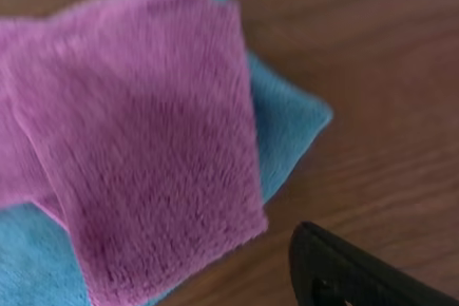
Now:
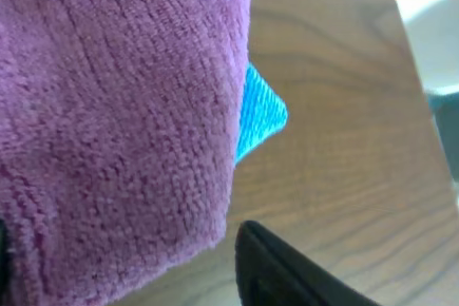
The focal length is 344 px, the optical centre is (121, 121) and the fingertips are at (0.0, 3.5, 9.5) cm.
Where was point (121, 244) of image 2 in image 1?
[161, 247]
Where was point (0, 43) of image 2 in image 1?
[72, 134]
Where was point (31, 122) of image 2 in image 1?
[95, 178]
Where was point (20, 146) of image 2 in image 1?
[91, 195]
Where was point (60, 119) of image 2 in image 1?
[110, 171]
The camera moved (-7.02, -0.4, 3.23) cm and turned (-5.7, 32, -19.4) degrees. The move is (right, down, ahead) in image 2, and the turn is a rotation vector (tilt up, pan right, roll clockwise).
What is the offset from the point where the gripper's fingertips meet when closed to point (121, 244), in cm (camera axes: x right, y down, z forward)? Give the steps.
Match in image 1: (161, 247)
Lens distortion: small
With the camera's turn undone = (161, 247) rotated by (5.7, -32, 19.4) degrees = (-82, 195)
Parallax in x = -82 - 121 = -203 px
Pixels from centre = -82 - 121 = -203 px
Depth = (focal length * move right - pixels from centre * move ahead) / parallax = (344 * (-7.02) - (-203) * 3.23) / (-203) = (-2414.88 - (-655.69)) / (-203) = -1759.19 / (-203) = 8.7 cm
Right of the camera = (x - centre x) * depth / focal length = (121 - 121) * 8.7 / 344 = 0.0 cm
Down from the camera = (y - centre y) * depth / focal length = (244 - 121) * 8.7 / 344 = 3.1 cm
Offset = (right, down, depth) - fingertips = (0.0, 3.1, 8.7) - (0.0, 3.5, 9.5) = (0.0, -0.4, -0.8) cm
If I closed now, would that point be between the fingertips? yes
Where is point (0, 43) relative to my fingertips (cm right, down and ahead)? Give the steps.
Match in image 1: (72, 134)
Lens distortion: small
With the camera's turn undone = (72, 134) rotated by (5.7, -32, 19.4) degrees = (-160, 36)
Parallax in x = -160 - 0 = -160 px
Pixels from centre = -160 - 121 = -281 px
Depth = (focal length * move right - pixels from centre * move ahead) / parallax = (344 * (-7.02) - (-281) * 3.23) / (-160) = (-2414.88 - (-907.63)) / (-160) = -1507.25 / (-160) = 9.4 cm
Right of the camera = (x - centre x) * depth / focal length = (0 - 121) * 9.4 / 344 = -3.3 cm
Down from the camera = (y - centre y) * depth / focal length = (43 - 121) * 9.4 / 344 = -2.1 cm
Offset = (right, down, depth) - fingertips = (-3.3, -2.1, 9.4) - (0.0, 3.5, 9.5) = (-3.3, -5.6, -0.1) cm
If I closed now, would that point be between the fingertips? no
